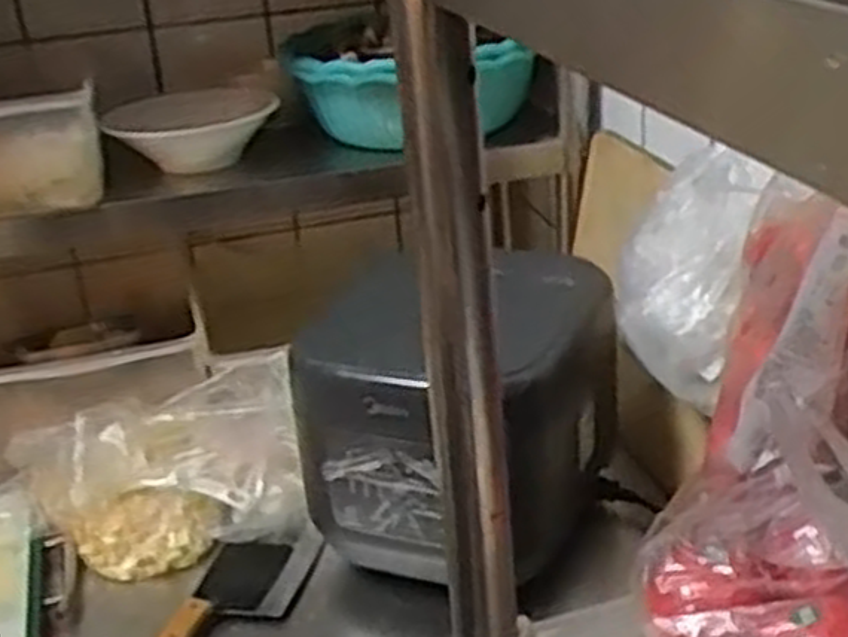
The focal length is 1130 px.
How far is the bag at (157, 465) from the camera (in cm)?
113.3
